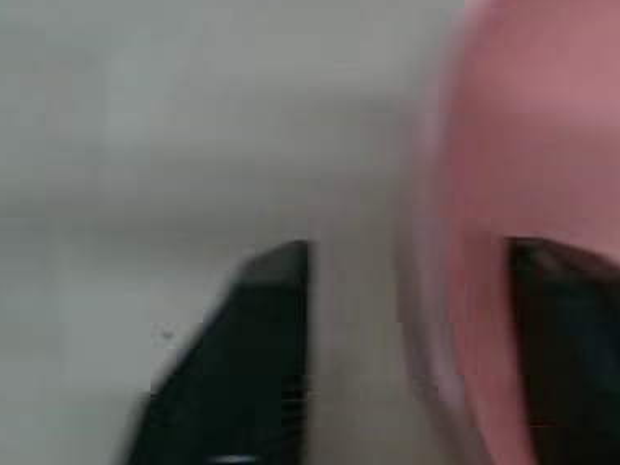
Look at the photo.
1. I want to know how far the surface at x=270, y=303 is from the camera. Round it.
approximately 0.08 m
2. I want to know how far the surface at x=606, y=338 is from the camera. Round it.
approximately 0.07 m
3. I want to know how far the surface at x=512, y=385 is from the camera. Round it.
approximately 0.08 m
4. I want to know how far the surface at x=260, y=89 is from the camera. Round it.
approximately 0.13 m
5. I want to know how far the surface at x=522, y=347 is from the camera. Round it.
approximately 0.09 m
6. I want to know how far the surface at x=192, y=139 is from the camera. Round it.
approximately 0.13 m
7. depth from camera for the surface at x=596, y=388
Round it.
approximately 0.07 m
